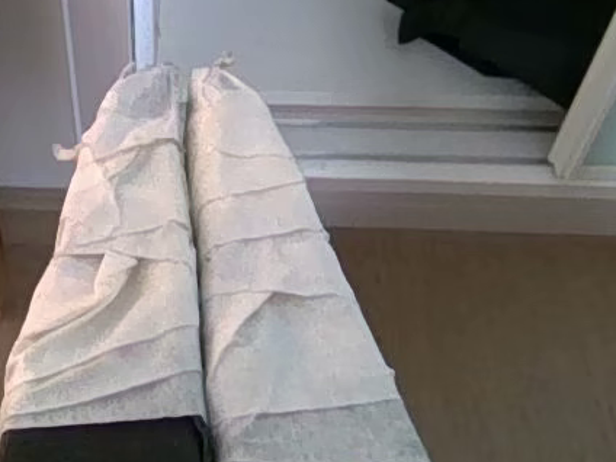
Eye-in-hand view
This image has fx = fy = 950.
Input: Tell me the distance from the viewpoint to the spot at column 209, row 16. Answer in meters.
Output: 1.008
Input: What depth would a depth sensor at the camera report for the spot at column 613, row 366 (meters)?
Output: 0.927
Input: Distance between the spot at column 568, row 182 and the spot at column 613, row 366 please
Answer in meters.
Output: 0.169
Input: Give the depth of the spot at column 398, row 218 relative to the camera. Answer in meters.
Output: 0.974
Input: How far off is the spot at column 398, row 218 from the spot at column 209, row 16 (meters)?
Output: 0.288
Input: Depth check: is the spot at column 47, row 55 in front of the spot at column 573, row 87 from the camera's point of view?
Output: Yes.
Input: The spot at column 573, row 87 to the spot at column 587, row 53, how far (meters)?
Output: 0.034
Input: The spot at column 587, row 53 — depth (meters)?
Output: 0.931
